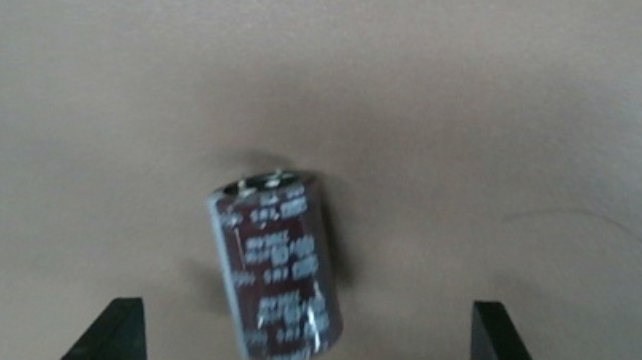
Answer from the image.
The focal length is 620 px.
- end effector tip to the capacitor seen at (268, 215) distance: 0.035 m
